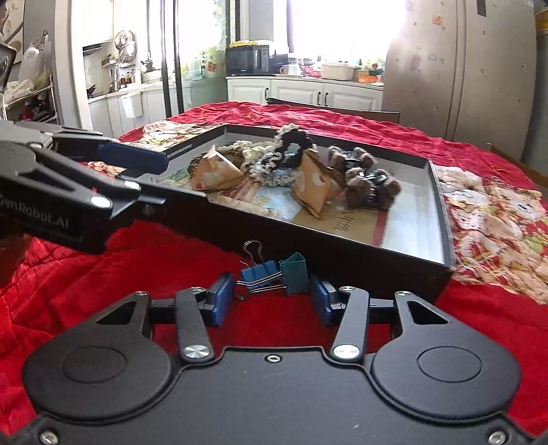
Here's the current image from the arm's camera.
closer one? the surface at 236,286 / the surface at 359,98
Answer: The surface at 236,286, it seems.
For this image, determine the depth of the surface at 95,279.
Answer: The surface at 95,279 sits about 167 millimeters away.
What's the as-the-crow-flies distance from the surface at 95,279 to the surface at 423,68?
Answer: Around 1486 millimeters, point to point.
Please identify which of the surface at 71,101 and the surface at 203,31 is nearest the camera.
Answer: Going with the surface at 71,101.
